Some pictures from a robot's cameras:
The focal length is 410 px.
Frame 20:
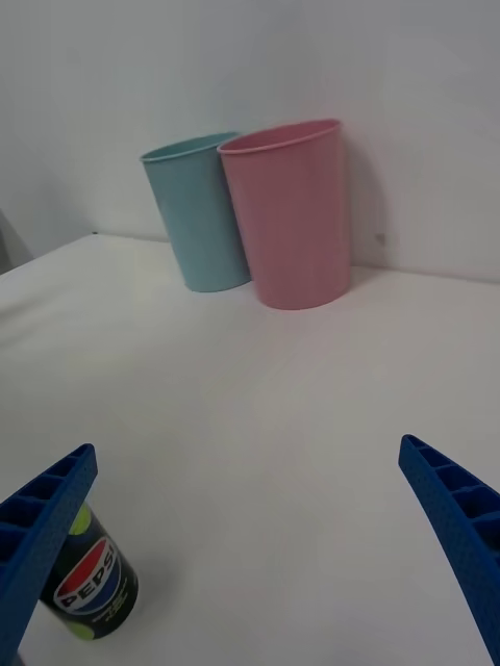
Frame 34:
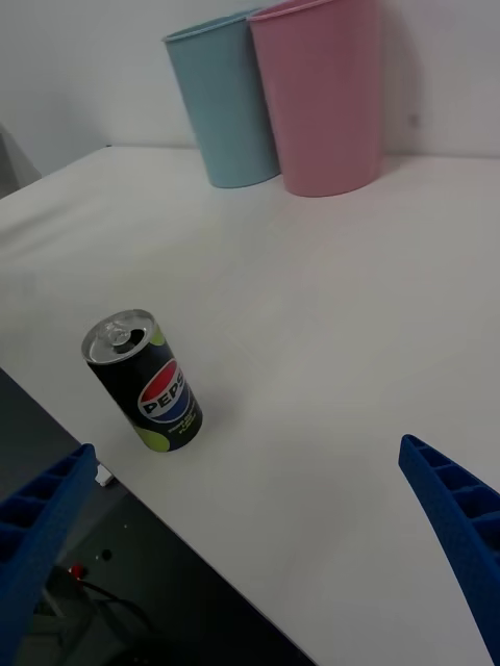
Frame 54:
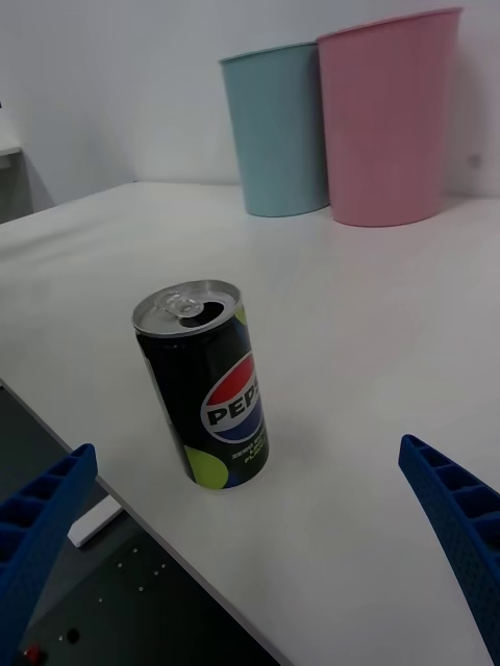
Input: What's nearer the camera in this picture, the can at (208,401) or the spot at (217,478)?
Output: the can at (208,401)
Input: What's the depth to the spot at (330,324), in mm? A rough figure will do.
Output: 350 mm
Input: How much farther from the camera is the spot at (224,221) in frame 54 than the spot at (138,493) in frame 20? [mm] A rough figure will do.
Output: 300 mm
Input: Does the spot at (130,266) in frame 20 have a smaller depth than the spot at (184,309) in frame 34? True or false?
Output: false
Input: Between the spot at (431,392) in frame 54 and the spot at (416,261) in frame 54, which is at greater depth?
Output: the spot at (416,261) in frame 54
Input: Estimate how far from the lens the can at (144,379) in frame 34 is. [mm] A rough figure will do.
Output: 264 mm
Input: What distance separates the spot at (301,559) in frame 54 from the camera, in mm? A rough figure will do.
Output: 183 mm
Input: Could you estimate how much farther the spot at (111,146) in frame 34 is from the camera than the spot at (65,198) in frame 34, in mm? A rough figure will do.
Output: 260 mm
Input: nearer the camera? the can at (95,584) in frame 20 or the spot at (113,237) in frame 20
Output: the can at (95,584) in frame 20
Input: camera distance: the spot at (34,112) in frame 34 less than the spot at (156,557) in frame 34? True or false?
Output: false
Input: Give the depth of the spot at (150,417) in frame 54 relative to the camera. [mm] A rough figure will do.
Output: 283 mm
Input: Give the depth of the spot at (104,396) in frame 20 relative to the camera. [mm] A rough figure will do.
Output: 504 mm
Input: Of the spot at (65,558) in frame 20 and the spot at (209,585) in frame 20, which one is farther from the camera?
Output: the spot at (209,585) in frame 20
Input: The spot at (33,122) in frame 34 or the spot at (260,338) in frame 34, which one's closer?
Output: the spot at (260,338) in frame 34
